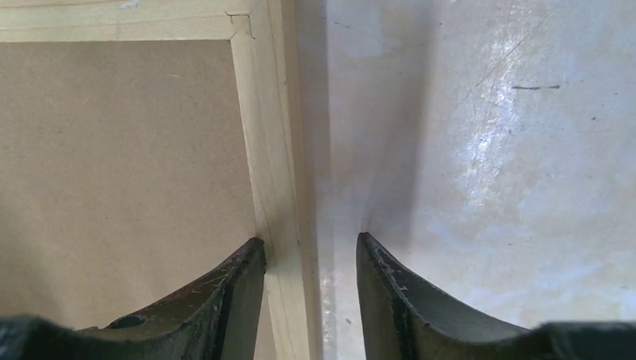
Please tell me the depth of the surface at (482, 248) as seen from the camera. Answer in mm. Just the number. 143
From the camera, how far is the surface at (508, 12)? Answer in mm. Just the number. 105
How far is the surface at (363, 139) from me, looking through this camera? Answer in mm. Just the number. 130
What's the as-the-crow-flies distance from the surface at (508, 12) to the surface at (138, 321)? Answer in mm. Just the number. 113
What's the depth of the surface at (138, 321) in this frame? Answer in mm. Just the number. 70
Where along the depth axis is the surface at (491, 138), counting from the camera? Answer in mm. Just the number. 122
